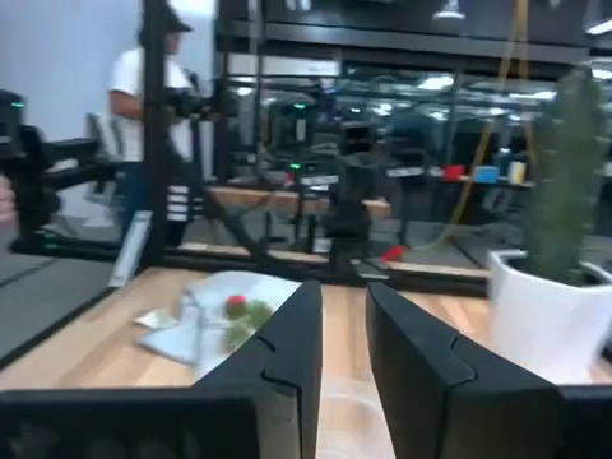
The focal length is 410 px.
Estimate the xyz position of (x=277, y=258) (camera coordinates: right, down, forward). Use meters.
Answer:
(-0.054, 0.054, 0.791)

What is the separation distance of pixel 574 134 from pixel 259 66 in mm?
3928

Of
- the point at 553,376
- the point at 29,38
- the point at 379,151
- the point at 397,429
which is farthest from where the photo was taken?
the point at 29,38

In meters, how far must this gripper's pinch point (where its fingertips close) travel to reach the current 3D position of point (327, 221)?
0.643

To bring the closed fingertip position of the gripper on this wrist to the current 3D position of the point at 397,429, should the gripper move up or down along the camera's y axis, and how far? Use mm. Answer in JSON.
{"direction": "down", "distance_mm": 23}

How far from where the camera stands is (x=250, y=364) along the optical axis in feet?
0.209

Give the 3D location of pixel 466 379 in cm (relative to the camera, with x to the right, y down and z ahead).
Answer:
(2.3, 2.2, 6.0)

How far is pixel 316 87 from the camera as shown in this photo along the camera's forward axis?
4.001 meters

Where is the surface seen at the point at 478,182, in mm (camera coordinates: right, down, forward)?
(1601, -431, 3794)

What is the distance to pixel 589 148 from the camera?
39.9 centimetres

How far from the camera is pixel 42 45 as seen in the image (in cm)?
326.1

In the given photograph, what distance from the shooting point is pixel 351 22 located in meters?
3.862

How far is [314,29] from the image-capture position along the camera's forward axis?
153.60 inches

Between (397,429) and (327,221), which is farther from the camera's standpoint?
(327,221)

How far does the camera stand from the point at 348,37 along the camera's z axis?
390.0 cm

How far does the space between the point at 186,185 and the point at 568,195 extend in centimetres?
61.2

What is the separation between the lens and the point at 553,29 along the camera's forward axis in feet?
12.331

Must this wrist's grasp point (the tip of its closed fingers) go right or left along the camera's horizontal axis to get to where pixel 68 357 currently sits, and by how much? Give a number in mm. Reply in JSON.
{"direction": "left", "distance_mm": 274}

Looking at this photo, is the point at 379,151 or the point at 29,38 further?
the point at 29,38

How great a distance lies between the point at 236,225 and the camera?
784mm

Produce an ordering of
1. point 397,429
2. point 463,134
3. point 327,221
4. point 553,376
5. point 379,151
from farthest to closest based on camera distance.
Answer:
point 463,134 → point 327,221 → point 379,151 → point 553,376 → point 397,429

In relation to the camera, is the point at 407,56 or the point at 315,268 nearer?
the point at 315,268

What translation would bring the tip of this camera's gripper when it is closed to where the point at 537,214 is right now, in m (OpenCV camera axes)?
(0.242, -0.034, 0.339)

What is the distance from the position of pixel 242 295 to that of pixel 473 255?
3.191 m

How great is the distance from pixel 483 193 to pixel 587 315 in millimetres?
3690

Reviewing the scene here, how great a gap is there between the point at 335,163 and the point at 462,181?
11.541 feet

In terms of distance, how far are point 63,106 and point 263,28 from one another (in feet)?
6.190
